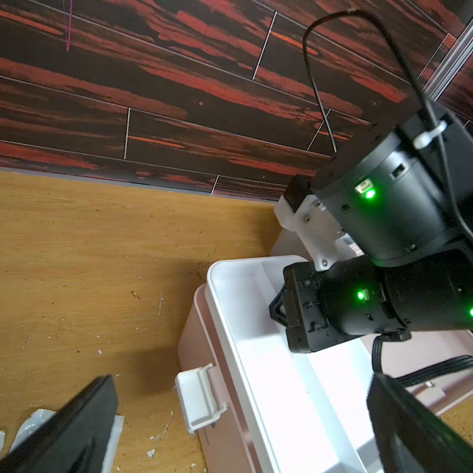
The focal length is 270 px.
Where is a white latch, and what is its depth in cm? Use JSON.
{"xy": [200, 383], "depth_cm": 25.6}
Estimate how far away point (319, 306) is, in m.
0.220
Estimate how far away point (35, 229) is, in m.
0.438
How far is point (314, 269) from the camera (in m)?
0.235
